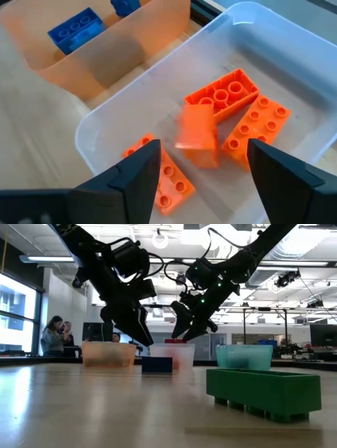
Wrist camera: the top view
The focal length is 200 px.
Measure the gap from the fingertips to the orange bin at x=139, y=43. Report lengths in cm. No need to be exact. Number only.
16

